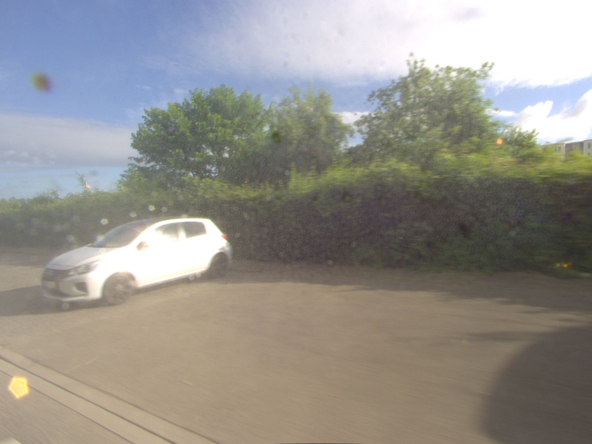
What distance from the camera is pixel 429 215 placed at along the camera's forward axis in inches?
332

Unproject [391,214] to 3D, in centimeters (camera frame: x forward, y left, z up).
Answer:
(864, -231, 18)

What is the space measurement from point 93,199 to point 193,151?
8.60 m

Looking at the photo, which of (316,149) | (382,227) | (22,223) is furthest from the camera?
(22,223)

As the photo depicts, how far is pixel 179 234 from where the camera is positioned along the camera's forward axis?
8.04m

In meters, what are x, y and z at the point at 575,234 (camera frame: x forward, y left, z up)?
(6.70, -5.41, -0.22)

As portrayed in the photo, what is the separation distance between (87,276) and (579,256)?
9034 mm

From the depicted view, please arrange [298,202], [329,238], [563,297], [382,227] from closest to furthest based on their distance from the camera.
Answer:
[563,297], [382,227], [329,238], [298,202]

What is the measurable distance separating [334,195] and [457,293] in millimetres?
4470

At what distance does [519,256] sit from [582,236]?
44.3 inches

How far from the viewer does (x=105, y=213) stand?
16.3m

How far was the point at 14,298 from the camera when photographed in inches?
310

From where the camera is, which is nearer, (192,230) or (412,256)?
(412,256)

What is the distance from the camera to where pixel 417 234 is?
8.30 meters

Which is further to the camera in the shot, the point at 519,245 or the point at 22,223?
the point at 22,223

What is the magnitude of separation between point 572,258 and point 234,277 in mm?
7238

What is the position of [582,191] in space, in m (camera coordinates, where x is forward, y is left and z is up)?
(6.77, -5.58, 0.56)

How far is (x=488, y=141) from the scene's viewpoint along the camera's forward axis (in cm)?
1056

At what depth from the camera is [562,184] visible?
269 inches

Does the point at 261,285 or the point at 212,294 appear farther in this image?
the point at 261,285

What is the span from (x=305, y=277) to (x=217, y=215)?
5.13m

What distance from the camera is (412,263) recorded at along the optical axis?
27.4ft

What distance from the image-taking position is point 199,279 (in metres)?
8.81
